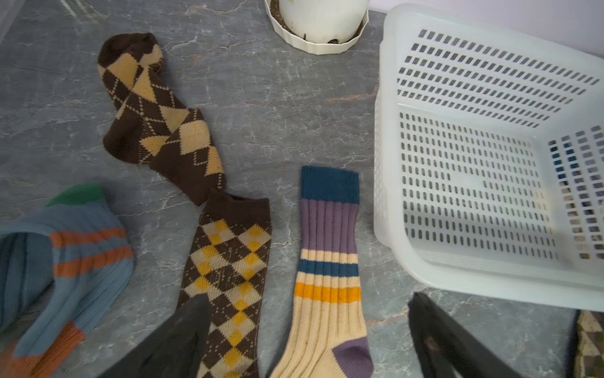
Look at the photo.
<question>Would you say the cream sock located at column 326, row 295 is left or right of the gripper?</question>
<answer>Right</answer>
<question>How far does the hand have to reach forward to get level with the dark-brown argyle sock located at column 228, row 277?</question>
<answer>8.8 centimeters</answer>
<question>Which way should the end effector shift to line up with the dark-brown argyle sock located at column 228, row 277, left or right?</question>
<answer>Left</answer>
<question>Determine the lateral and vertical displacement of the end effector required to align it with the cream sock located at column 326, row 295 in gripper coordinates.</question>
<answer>Right by 2.3 centimeters, down by 10.8 centimeters</answer>
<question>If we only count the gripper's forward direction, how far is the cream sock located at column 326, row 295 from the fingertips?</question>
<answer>8.8 centimeters</answer>
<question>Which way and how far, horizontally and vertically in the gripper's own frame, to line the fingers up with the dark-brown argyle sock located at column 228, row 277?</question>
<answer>Left by 7.6 centimeters, down by 8.4 centimeters</answer>
